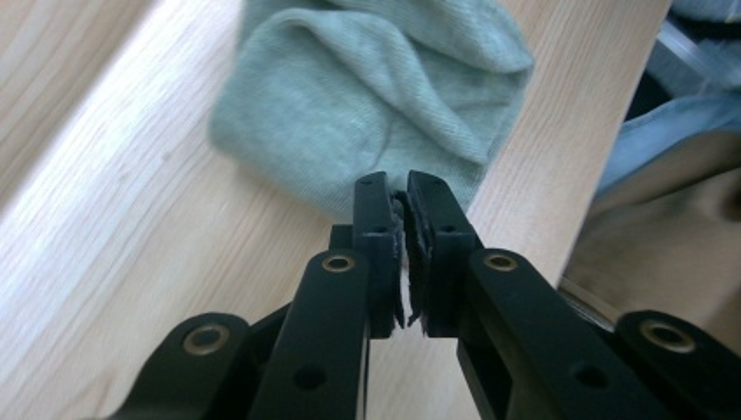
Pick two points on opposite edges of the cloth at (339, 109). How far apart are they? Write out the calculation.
Real size ≈ 9.3 cm
Edge pixels: (215, 109), (518, 109)
Size in pixels = 518 - 215 = 303 px
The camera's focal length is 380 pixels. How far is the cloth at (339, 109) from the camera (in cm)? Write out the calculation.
Distance = focal length * real size / size in pixels = 380 * 9.3 / 303 = 11.7 cm
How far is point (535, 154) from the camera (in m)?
0.15
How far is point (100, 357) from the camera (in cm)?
11.2
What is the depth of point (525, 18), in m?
0.16
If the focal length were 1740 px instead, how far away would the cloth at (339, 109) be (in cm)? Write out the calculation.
Distance = focal length * real size / size in pixels = 1740 * 9.3 / 303 = 53.4 cm
